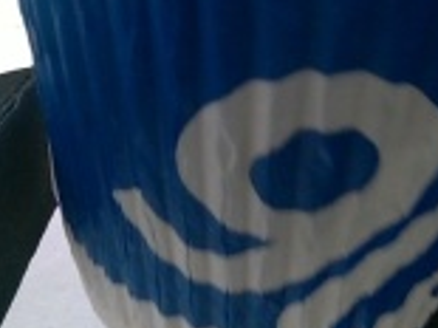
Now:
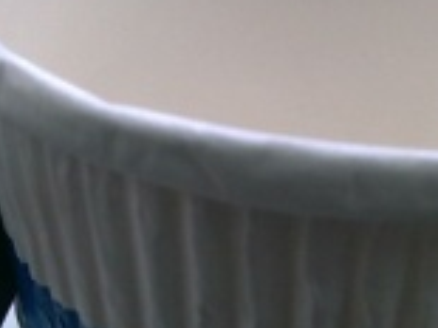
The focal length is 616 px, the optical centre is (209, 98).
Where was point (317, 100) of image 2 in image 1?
out of view
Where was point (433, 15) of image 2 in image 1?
out of view
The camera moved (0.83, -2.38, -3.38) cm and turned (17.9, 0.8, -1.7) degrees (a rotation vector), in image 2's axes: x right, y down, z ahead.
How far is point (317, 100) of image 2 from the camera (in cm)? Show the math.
Match in image 1: out of view, so can't triangulate
Depth ≈ 11.4 cm
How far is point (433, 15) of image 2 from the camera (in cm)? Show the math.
Match in image 1: out of view, so can't triangulate
Depth ≈ 10.3 cm
